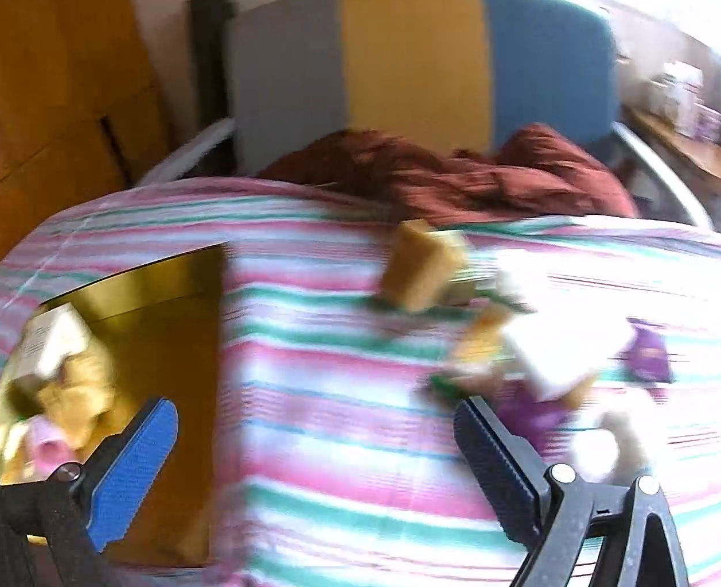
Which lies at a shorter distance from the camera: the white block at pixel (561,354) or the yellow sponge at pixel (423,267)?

the white block

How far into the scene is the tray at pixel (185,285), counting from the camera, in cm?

33.5 cm

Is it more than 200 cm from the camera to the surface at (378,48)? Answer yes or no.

no

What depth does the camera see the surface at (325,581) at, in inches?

6.1 in

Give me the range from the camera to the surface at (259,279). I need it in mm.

355 mm

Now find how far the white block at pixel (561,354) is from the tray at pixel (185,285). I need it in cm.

34.3 cm

